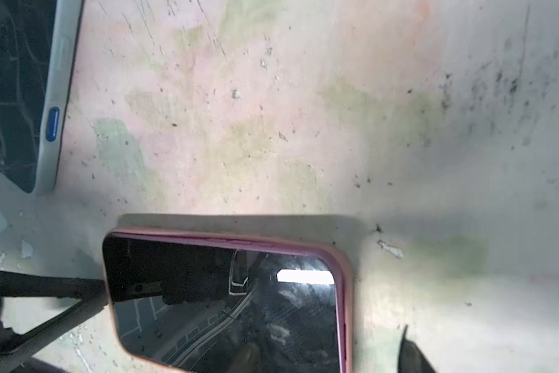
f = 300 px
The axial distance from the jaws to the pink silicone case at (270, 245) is 50 millimetres.
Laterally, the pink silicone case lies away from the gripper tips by 23 millimetres to the left.
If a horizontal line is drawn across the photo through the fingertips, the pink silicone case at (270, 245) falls above it.
